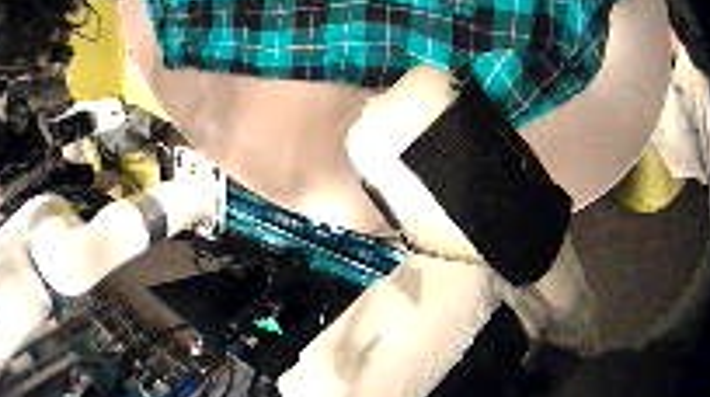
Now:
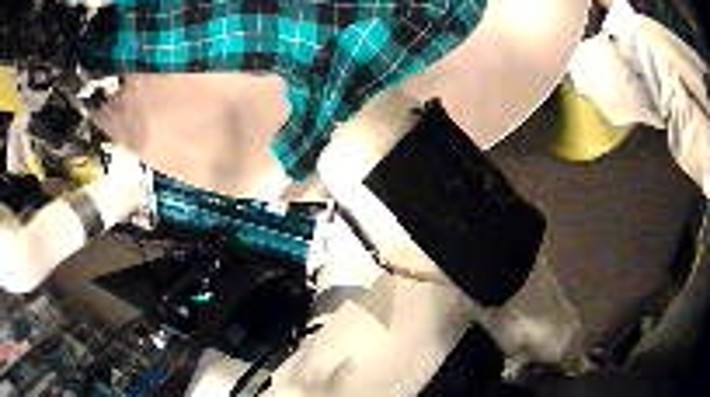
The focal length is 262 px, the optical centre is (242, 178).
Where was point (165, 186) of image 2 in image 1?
[240, 198]
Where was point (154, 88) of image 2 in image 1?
[249, 93]
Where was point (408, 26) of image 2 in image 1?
[543, 63]
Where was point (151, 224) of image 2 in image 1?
[215, 235]
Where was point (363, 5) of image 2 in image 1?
[499, 33]
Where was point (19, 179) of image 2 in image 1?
[74, 167]
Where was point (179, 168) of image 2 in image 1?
[261, 181]
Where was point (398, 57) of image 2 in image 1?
[530, 96]
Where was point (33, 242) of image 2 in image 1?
[91, 242]
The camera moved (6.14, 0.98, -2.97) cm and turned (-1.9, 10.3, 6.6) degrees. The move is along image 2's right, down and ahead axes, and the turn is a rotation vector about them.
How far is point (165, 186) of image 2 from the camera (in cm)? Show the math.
In image 1: (240, 198)
Lens distortion: small
Without the rotation = (240, 198) rotated by (1.9, -10.3, -6.6) degrees = (194, 192)
Parallax in x = 194 - 165 = 29 px
Pixels from centre = 194 - 242 = -48 px
Depth = (focal length * move right - pixels from centre * move ahead) / parallax = (262 * 6.14 - (-48) * (-2.97)) / 29 = (1608.68 - 142.56) / 29 = 1466.12 / 29 = 50.6 cm
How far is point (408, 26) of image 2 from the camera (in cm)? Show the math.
In image 1: (543, 63)
Lens distortion: too large to triangulate
Depth by eye ≈ 18.8 cm
